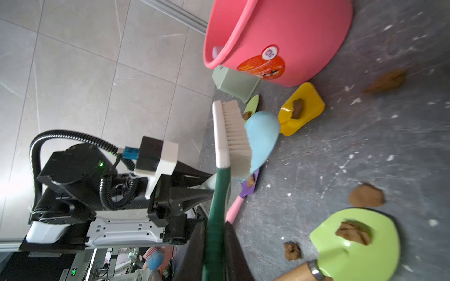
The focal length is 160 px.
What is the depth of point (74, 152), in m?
0.213
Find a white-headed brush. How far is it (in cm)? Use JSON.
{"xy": [237, 136], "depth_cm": 12.3}
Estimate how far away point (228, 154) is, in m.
0.109
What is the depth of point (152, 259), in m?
0.722
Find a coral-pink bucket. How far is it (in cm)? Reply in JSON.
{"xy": [305, 36], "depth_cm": 22.5}
